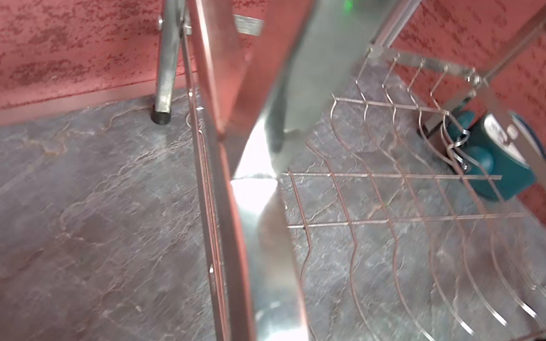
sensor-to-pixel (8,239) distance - 17.4 centimeters
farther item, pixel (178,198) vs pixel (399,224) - pixel (399,224)
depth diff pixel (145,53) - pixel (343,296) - 4.4 centimeters
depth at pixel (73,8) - 21.6 centimeters
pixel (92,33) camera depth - 23.8 centimeters
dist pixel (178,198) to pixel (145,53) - 13.3 centimeters
